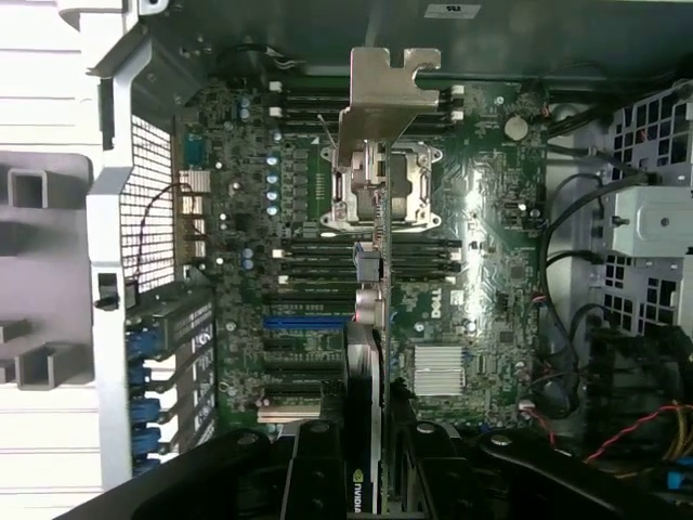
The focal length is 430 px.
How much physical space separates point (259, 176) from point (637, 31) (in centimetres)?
28.0

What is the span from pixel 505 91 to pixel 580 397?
0.266m

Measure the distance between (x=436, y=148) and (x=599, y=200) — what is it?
0.141 m

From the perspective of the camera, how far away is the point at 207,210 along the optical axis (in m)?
0.344

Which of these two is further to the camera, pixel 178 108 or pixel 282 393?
pixel 282 393

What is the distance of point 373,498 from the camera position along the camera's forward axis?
0.129m

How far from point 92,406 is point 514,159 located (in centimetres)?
44.2

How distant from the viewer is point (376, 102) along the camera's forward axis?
11.3cm

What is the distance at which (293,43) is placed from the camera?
297 millimetres

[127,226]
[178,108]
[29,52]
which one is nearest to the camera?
[127,226]

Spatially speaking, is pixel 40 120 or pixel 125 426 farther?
pixel 40 120

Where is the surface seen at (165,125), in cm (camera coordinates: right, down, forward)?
(-13.1, -10.2, 30.8)

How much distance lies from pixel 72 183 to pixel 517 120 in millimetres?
382

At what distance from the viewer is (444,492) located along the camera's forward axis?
0.257 ft

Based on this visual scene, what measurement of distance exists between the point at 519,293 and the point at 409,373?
0.392ft

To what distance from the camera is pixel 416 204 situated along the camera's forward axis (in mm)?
360

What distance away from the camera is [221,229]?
1.178 ft

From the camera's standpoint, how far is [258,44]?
298mm

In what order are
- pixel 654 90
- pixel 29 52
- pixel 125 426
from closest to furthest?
pixel 125 426 < pixel 654 90 < pixel 29 52

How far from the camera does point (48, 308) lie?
380 millimetres

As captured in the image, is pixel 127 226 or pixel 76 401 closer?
pixel 127 226

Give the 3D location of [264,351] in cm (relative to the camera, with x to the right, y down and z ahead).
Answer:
(-7.0, 7.5, 36.9)

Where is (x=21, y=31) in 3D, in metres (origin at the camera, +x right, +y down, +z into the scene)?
(-0.280, -0.201, 0.364)
